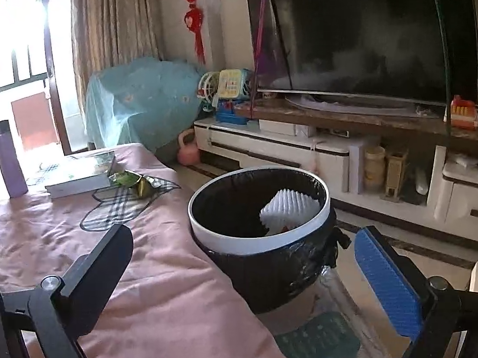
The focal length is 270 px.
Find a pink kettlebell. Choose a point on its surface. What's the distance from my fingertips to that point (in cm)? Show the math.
Where the fingertips would meet: at (243, 222), depth ~ 12.9 cm
Pink kettlebell: at (189, 154), depth ~ 187.5 cm
Ahead = object depth - fingertip depth = 187.5 - 12.9 = 174.6 cm
Right of the fingertips ~ -37.2 cm
Down from the fingertips ~ -0.3 cm
Distance = sqrt(ahead**2 + right**2 + down**2) = sqrt(174.6**2 + (-37.2)**2 + (-0.3)**2) = 178.5 cm
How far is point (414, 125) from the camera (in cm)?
83.3
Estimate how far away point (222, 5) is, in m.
1.833
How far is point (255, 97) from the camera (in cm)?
163.4
